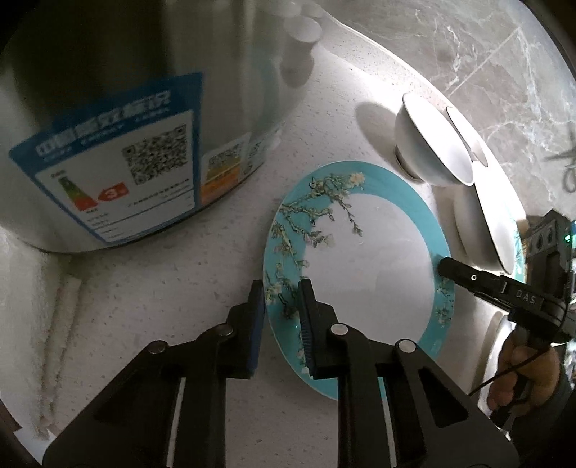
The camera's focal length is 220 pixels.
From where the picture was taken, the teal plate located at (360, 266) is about 15.0 cm away.
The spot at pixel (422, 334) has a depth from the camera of 14.0 cm.
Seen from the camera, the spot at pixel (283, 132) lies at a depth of 16.3 cm.
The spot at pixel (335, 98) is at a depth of 20.3 cm.
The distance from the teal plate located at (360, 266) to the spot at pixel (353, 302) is 2.6 cm.
